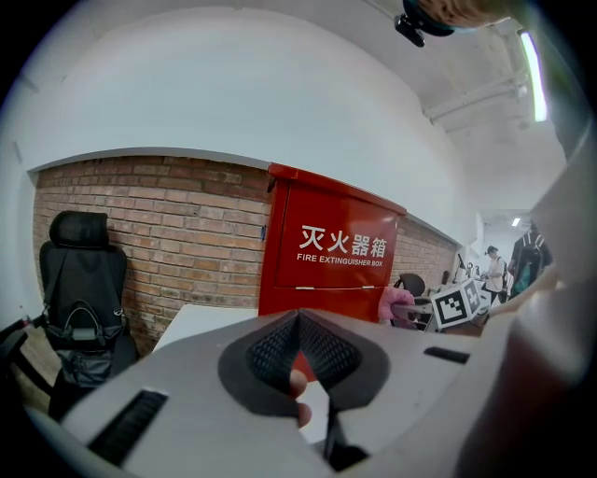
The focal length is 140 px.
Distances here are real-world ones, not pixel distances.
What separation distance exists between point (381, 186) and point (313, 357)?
0.88 m

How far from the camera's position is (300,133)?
0.53 metres

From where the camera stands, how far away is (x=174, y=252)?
53.6 cm

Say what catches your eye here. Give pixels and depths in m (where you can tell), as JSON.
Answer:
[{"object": "red fire extinguisher box", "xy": [328, 250], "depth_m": 0.274}, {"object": "person", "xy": [492, 270]}, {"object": "folded pink cloth", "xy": [394, 299], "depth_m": 0.296}]

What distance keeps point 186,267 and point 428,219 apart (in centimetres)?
173.5

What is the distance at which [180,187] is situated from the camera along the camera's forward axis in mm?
521

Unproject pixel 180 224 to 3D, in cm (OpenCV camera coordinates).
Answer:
(-53.8, -7.0, 53.8)

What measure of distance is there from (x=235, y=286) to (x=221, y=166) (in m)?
0.58

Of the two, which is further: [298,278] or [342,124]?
[342,124]

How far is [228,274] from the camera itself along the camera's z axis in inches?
24.74

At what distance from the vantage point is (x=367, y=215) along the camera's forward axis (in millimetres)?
292

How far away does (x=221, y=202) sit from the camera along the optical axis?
0.59m

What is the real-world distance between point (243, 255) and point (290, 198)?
0.49 meters

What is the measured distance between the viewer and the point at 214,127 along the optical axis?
0.41m

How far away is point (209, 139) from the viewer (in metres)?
0.42

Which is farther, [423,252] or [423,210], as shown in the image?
[423,252]

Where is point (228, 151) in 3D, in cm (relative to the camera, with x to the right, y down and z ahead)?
(-26.3, -33.3, 45.2)

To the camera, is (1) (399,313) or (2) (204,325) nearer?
(1) (399,313)
